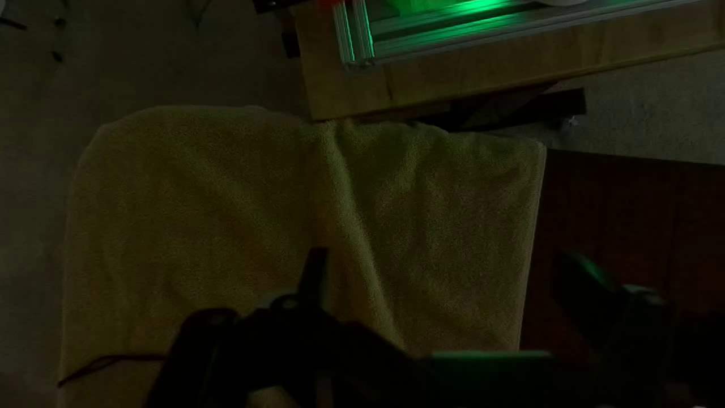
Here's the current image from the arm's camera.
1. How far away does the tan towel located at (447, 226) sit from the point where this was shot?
0.507 meters, roughly.
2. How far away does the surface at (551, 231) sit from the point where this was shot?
0.546 meters, roughly.
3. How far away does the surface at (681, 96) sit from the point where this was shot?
1.127 meters, roughly.
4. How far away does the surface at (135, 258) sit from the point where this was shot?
0.511 meters, roughly.
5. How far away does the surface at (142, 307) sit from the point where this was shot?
0.505 meters, roughly.
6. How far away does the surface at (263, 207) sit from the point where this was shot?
0.517 meters, roughly.
